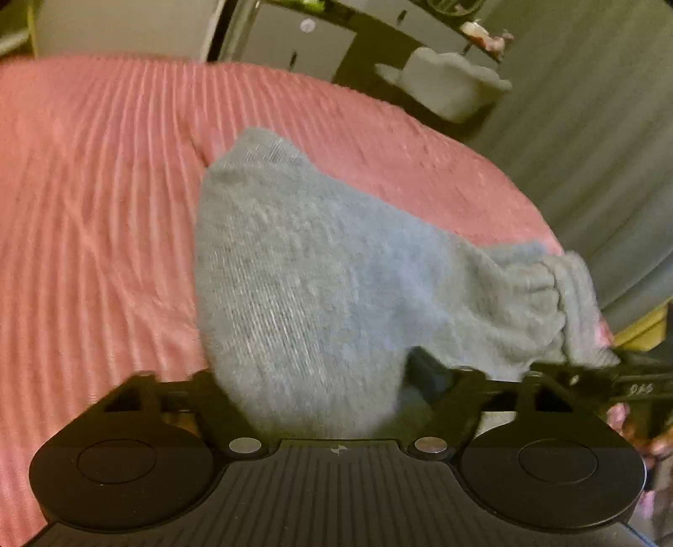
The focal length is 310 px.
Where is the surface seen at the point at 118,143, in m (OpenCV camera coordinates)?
(-0.159, -0.098, 0.168)

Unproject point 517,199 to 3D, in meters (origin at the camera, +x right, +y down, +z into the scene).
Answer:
(0.335, -0.149, 0.502)

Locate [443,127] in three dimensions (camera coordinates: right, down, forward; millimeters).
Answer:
(554, -799, 1444)

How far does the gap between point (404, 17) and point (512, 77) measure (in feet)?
2.080

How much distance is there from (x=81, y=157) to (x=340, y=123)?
26.9 cm

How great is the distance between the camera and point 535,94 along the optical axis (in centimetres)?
104.7

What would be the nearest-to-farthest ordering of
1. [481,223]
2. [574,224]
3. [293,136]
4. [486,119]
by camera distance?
[293,136] < [481,223] < [574,224] < [486,119]

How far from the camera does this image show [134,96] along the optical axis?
20.5cm

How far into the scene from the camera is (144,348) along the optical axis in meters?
0.121

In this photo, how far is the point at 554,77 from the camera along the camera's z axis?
3.081ft

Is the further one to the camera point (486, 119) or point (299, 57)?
point (486, 119)

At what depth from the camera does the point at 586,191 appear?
90.7 centimetres

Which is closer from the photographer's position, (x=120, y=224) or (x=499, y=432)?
(x=499, y=432)

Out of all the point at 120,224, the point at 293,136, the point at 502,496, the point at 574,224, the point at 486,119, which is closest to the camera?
the point at 502,496

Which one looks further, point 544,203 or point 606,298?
point 544,203

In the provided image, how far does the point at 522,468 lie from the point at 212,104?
1.067 feet

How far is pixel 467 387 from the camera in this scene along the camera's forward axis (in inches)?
3.42

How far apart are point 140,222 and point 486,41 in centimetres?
185.2

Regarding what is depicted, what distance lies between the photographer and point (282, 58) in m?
0.985

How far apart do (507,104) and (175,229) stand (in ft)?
5.248

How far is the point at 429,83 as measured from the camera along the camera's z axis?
1.037 meters

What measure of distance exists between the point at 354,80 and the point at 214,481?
4.807 feet

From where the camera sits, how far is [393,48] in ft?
3.482
